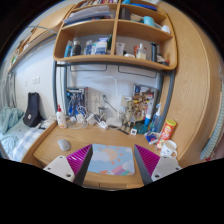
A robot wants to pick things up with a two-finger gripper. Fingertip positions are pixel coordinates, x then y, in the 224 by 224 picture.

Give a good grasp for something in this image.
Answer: [[58, 146], [70, 145]]

